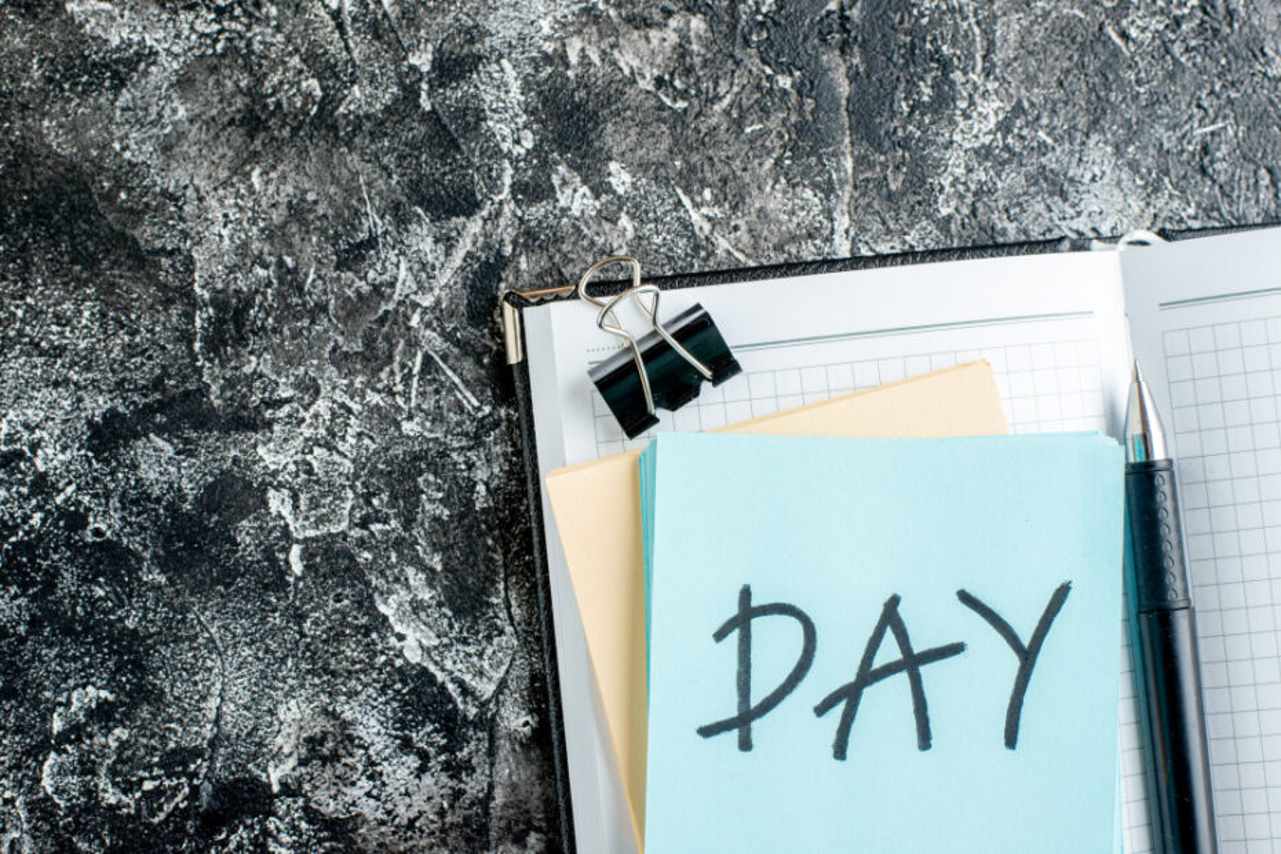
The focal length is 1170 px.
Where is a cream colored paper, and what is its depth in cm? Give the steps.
Location: (617, 526)
Edges: (584, 626), (985, 361)
Size in the image = √((985 - 584)² + (626 - 361)²) = 481 px
Real size ≈ 9.5 cm
Distance from the camera = focal length × real size / size in the image = 1170 × 9.5 / 481 = 23.1 cm
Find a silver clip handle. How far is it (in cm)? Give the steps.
Location: (645, 309)
Edges: (597, 262), (705, 379)
Size in the image = √((705 - 597)² + (379 - 262)²) = 159 px
Real size ≈ 3.3 cm
Distance from the camera = focal length × real size / size in the image = 1170 × 3.3 / 159 = 24.3 cm
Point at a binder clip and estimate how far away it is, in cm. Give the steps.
Location: (654, 354)
Edges: (601, 261), (683, 405)
Size in the image = √((683 - 601)² + (405 - 261)²) = 166 px
Real size ≈ 3.3 cm
Distance from the camera = focal length × real size / size in the image = 1170 × 3.3 / 166 = 23.3 cm
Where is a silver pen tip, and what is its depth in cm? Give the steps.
Location: (1143, 423)
Edges: (1135, 361), (1148, 459)
Size in the image = √((1148 - 1135)² + (459 - 361)²) = 99 px
Real size ≈ 2.0 cm
Distance from the camera = focal length × real size / size in the image = 1170 × 2.0 / 99 = 23.6 cm
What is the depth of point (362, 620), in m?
0.245
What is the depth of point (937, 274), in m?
0.238
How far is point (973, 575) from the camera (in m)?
0.227
